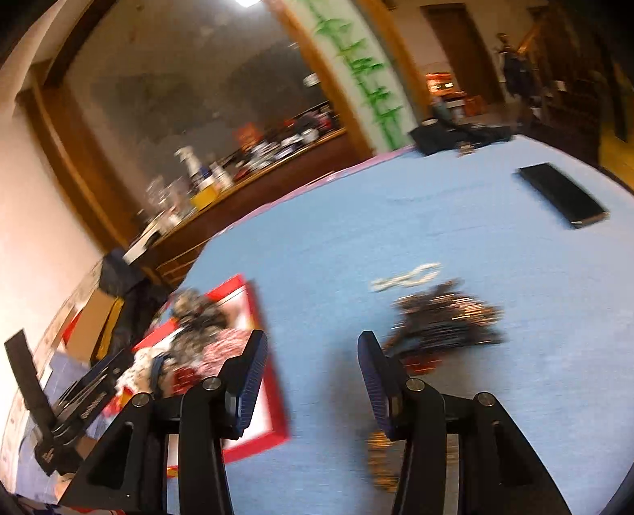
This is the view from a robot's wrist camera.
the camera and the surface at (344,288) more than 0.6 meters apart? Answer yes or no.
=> No
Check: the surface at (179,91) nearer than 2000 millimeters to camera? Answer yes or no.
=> Yes
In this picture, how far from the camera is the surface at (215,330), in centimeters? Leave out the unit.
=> 28.0
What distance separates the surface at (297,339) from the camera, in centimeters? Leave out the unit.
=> 25.4
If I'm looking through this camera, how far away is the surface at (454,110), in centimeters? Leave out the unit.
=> 293.5
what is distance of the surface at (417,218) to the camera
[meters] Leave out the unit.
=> 0.319
